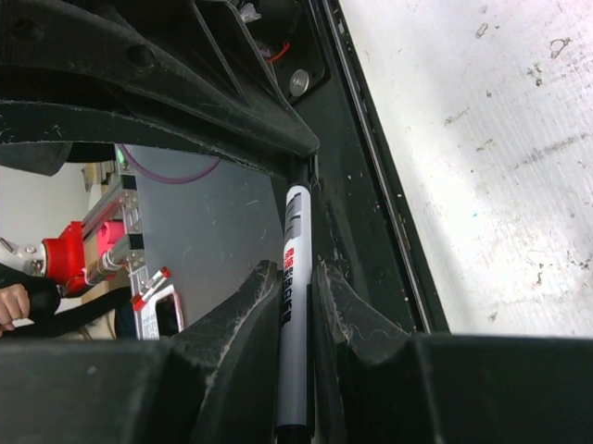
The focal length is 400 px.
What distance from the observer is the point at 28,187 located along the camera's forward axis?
223.3cm

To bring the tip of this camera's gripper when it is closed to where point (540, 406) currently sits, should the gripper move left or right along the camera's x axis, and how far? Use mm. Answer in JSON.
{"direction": "right", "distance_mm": 18}

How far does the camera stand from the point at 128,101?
154 millimetres

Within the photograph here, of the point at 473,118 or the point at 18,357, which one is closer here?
the point at 18,357

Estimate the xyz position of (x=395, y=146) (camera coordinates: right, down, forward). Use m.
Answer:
(0.089, -0.068, 0.362)

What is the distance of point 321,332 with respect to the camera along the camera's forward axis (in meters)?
0.104

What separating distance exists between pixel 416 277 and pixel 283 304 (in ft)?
0.816

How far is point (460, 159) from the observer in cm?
31.8

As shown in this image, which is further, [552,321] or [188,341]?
[552,321]

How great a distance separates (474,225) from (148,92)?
255 millimetres

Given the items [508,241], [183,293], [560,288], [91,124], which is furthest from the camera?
[183,293]

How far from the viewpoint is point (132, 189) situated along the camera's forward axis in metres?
0.786

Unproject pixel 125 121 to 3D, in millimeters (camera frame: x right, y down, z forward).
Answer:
(-66, -39, 156)

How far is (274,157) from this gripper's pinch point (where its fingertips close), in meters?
0.058

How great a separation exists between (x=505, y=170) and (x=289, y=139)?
7.76 inches

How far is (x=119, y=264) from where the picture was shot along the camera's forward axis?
2.638ft

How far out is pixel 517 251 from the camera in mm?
285

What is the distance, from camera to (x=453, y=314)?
0.318 meters

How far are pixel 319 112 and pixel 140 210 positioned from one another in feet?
1.547

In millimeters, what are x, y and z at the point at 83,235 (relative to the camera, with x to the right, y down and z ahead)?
(-500, 31, 951)

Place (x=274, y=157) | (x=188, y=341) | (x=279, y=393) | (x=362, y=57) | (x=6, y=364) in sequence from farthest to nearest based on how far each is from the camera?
(x=362, y=57) > (x=274, y=157) > (x=279, y=393) > (x=188, y=341) > (x=6, y=364)

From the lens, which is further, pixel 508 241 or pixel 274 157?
pixel 508 241

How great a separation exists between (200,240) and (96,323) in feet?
1.975

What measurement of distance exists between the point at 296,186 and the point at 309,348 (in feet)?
0.256

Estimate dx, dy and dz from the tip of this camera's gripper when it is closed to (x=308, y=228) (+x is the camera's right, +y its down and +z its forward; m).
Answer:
(0.004, -0.016, 0.004)

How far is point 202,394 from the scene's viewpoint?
44mm

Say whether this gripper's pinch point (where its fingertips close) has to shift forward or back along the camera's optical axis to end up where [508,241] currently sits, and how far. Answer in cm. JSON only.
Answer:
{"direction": "forward", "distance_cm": 14.0}
